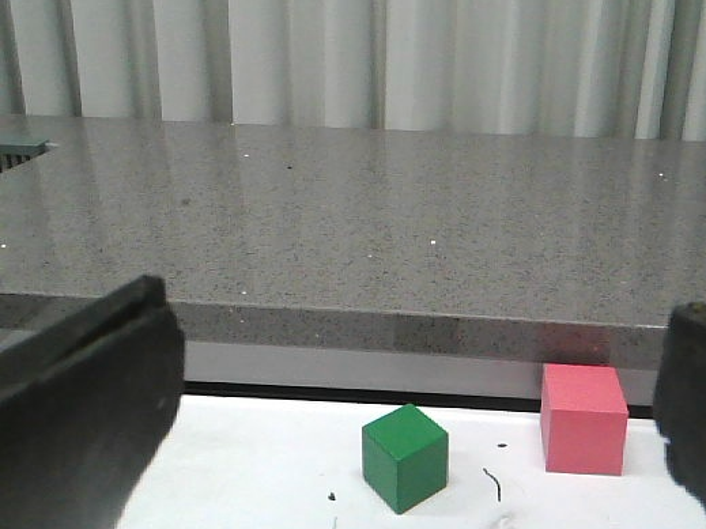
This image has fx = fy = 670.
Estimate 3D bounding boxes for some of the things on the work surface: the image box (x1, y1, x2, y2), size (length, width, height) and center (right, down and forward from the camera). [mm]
1. green cube: [362, 404, 448, 514], [48, 47, 50], [40, 149, 529] mm

